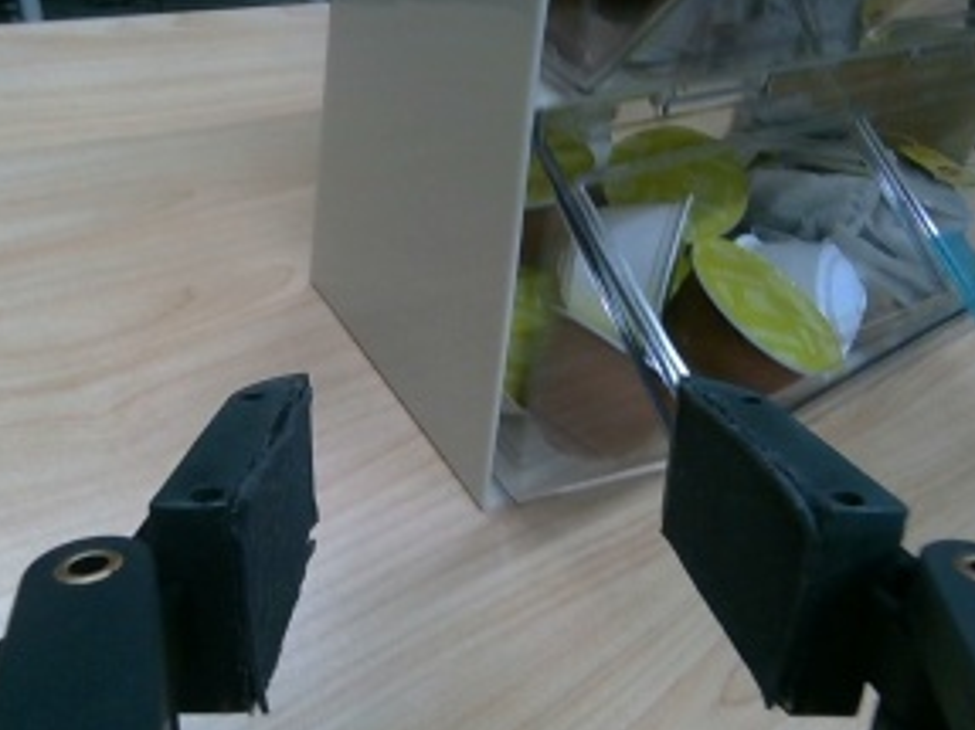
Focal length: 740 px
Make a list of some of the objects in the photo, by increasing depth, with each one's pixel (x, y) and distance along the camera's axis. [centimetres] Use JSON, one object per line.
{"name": "white creamer cup", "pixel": [636, 235], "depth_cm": 21.0}
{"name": "white creamer cup", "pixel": [820, 269], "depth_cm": 22.8}

